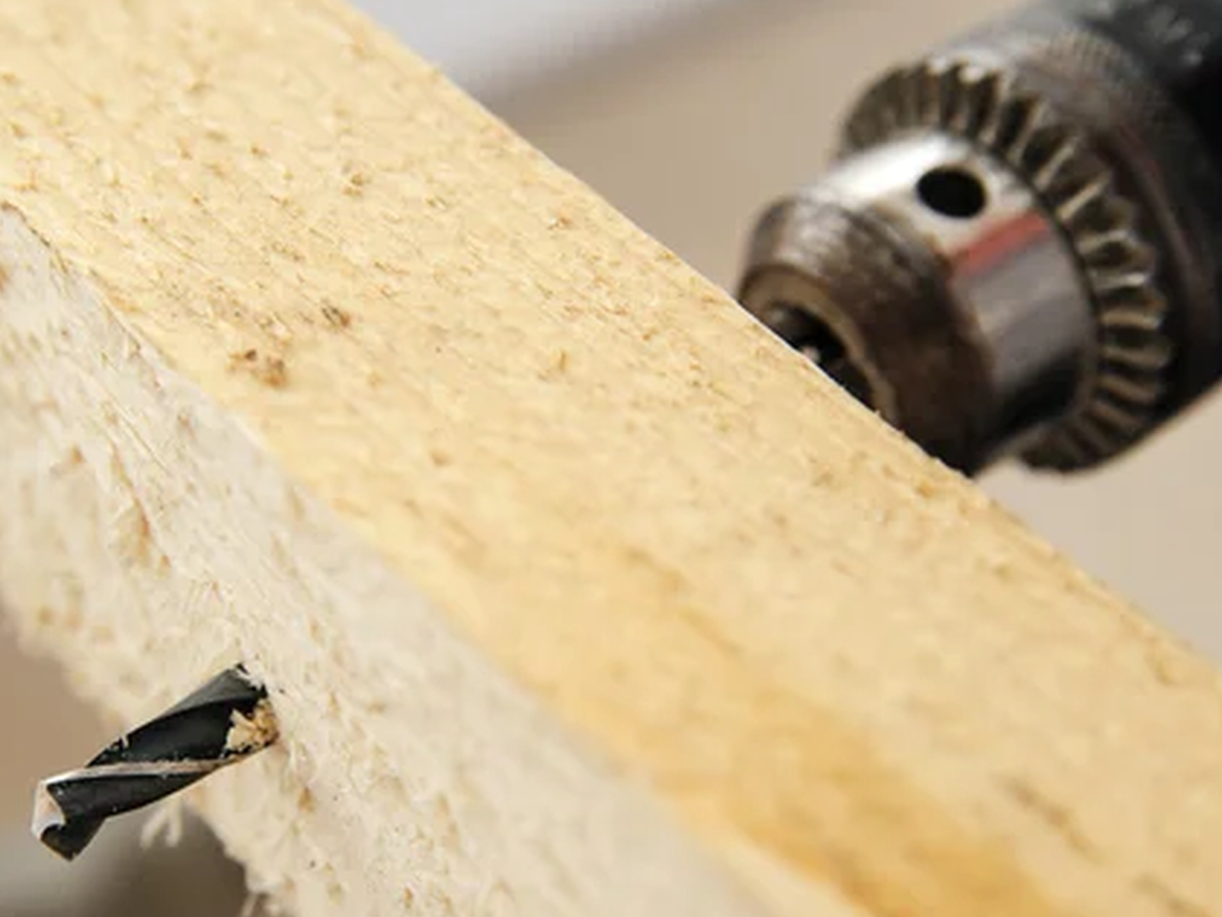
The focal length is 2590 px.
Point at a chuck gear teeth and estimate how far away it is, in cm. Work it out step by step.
Position in the image: (1077, 219)
Edge pixels: (944, 56), (1156, 417)
Span in pixels = sqrt((1156 - 944)^2 + (417 - 56)^2) = 419 px
Physical span ≈ 4.4 cm
Depth = focal length * physical span / span in pixels = 2590 * 4.4 / 419 = 27.2 cm
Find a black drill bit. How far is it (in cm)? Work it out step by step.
Position in the image: (155, 761)
Edge pixels: (33, 831), (266, 694)
Span in pixels = sqrt((266 - 33)^2 + (831 - 694)^2) = 270 px
Physical span ≈ 2.2 cm
Depth = focal length * physical span / span in pixels = 2590 * 2.2 / 270 = 21.1 cm
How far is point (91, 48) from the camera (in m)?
0.235
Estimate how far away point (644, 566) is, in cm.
19.2
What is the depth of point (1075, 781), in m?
0.184
